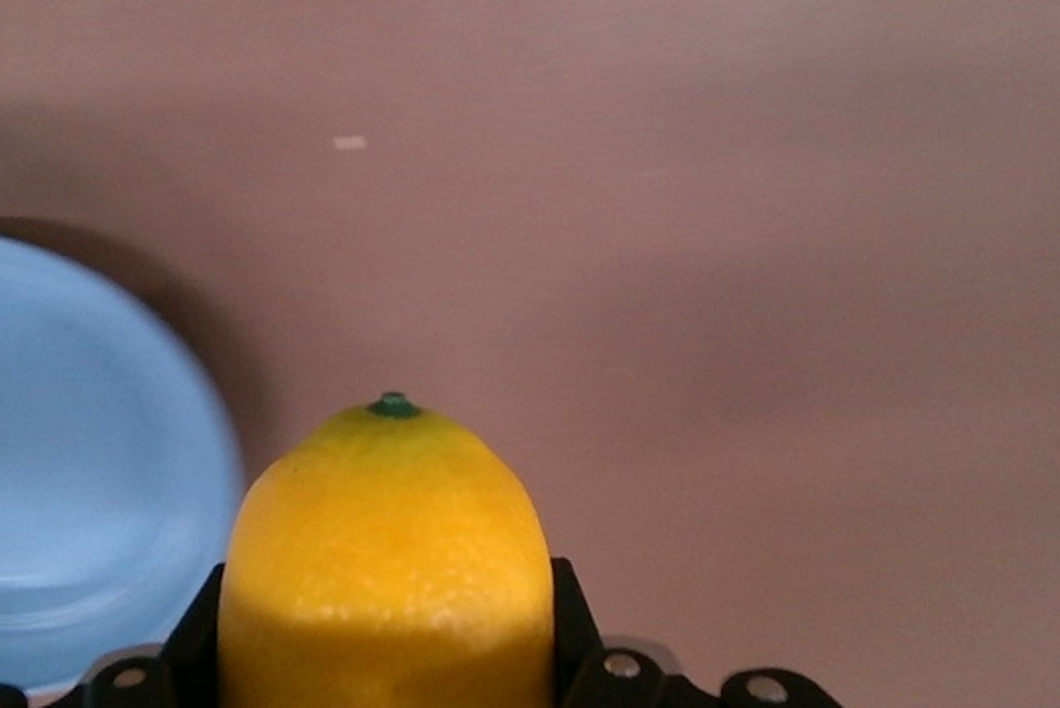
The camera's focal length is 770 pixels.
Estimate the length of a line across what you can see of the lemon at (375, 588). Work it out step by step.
Physical span: about 5.6 cm
Edges: (223, 588), (550, 588)
Apparent span = 550 - 223 = 327 px
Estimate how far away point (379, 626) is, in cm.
11.5
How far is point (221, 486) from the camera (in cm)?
29.8
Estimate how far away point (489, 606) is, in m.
0.119
